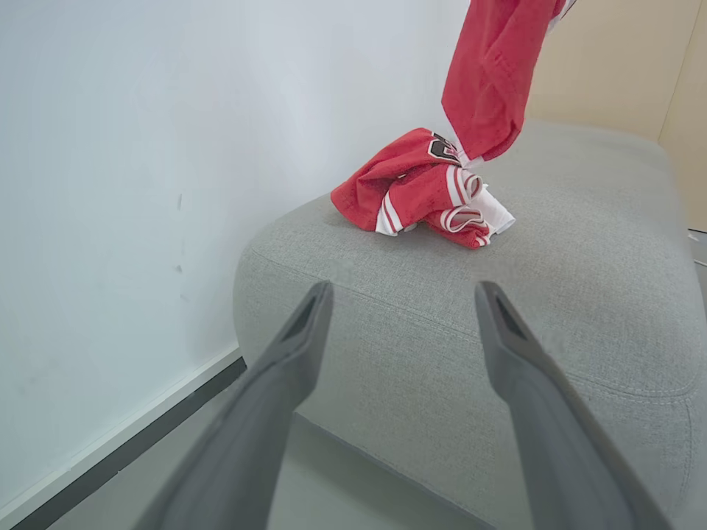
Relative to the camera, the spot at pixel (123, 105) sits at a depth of 44cm.
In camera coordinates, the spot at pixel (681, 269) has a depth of 35cm.
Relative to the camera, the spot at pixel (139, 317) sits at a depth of 52cm.
